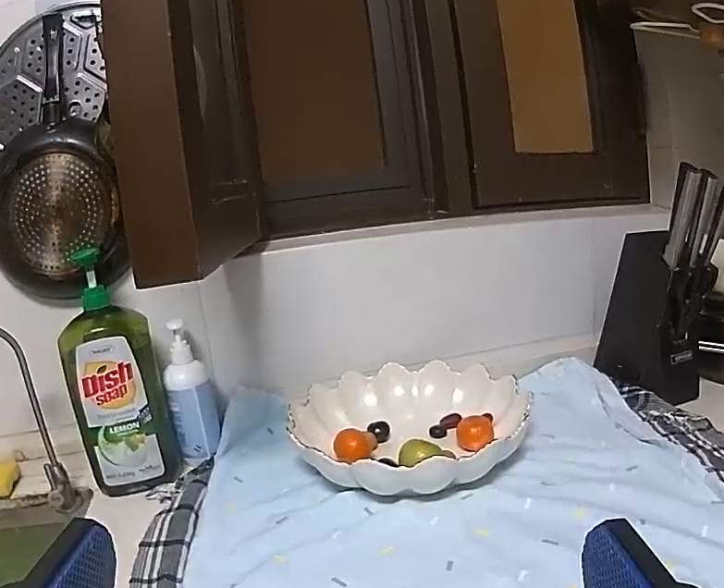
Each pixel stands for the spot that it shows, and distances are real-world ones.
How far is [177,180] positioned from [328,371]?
0.418m

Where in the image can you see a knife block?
[661, 334]

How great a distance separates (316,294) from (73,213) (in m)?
0.330

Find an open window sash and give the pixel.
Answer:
(162, 10)

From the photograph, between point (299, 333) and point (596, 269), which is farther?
point (596, 269)

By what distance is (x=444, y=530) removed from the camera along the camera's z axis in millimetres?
499

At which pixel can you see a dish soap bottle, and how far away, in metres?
(117, 398), 0.596 metres

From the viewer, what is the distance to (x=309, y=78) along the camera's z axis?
848 millimetres

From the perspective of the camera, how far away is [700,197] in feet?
1.980

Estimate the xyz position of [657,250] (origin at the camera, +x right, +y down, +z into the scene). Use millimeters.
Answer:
(391, -67, 681)

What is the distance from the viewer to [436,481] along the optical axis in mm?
529

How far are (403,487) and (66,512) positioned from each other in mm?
426

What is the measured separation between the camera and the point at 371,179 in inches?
35.28

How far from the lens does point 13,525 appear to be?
22.93 inches

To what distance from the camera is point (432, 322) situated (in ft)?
2.620

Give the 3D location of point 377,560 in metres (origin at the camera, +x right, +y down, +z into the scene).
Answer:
(0.015, 0.236, 0.466)

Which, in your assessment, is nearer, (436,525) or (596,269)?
(436,525)

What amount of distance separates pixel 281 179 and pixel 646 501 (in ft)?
2.210

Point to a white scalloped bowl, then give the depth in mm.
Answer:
(411,472), 516 mm

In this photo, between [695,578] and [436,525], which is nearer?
[695,578]

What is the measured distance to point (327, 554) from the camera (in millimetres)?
480
